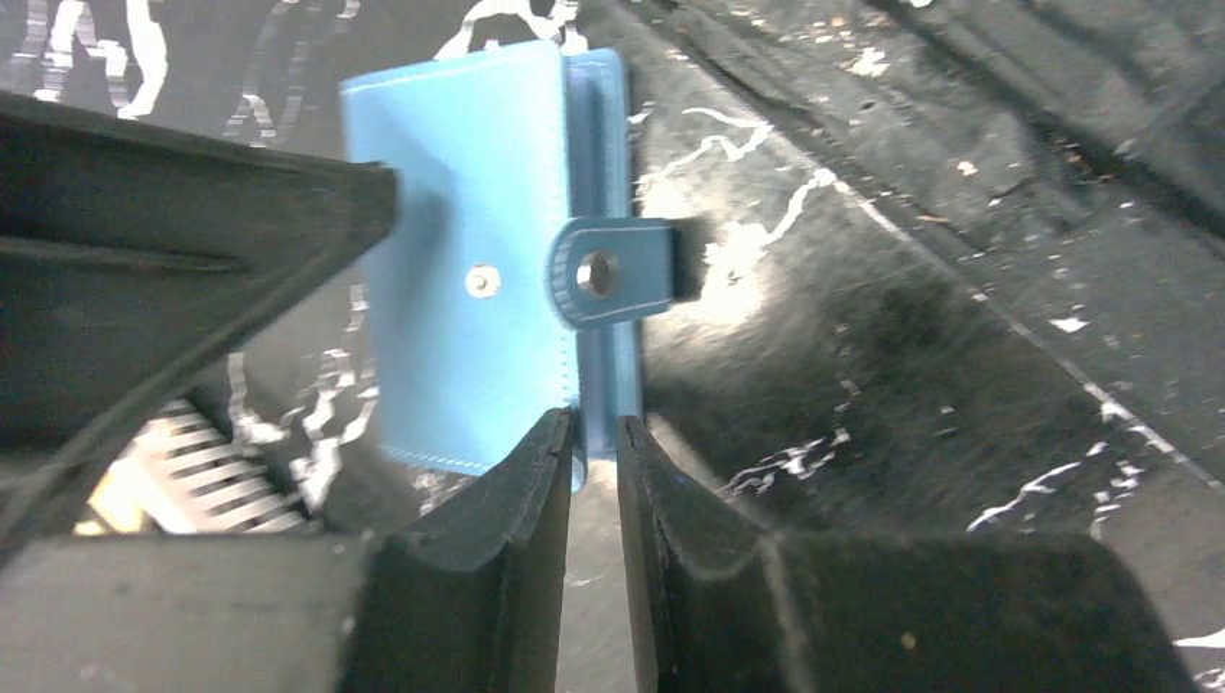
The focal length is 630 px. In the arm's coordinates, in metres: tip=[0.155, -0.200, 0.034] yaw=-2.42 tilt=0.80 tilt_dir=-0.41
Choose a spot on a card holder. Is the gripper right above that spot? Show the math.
Card holder: at (516, 270)
Spot straight below the gripper: (593, 425)
Error right in the image ≈ -0.019 m
Error up in the image ≈ 0.036 m
Image right, in the arm's axes = (cos(yaw), sin(yaw)) = (cos(-2.42), sin(-2.42)) = (-0.751, -0.661)
Image up, in the arm's axes = (-sin(yaw), cos(yaw)) = (0.661, -0.751)
Move = error right × image right + error up × image up = -0.019 × (-0.751, -0.661) + 0.036 × (0.661, -0.751) = (0.038, -0.014) m
Target = tip + move = (0.155, -0.200) + (0.038, -0.014) = (0.193, -0.214) m
Distance to move = √(0.038² + (-0.014)²) = 0.040 m
Lined up (within 0.02 m)? 0.040 ≥ 0.02, so no
